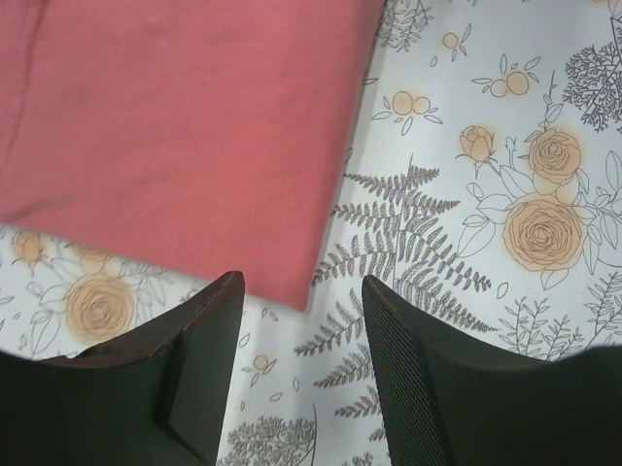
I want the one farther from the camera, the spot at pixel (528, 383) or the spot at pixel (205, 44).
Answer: The spot at pixel (205, 44)
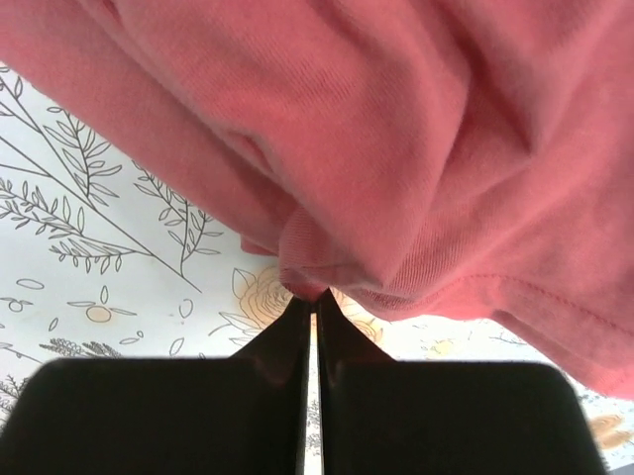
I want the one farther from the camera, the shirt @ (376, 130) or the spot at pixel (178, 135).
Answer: The spot at pixel (178, 135)
